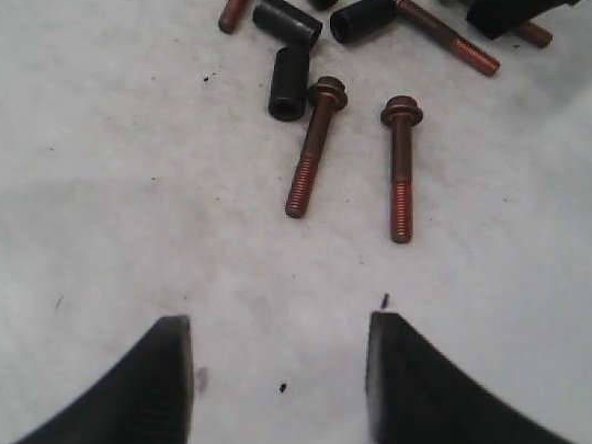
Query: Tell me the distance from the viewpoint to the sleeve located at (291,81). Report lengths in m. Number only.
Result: 0.254
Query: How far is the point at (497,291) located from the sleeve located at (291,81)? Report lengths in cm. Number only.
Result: 13.2
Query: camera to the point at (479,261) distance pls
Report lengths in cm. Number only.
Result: 24.6
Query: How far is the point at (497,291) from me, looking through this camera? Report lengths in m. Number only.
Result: 0.241
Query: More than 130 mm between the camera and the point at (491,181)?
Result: Yes.
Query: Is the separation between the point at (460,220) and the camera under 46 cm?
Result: Yes.
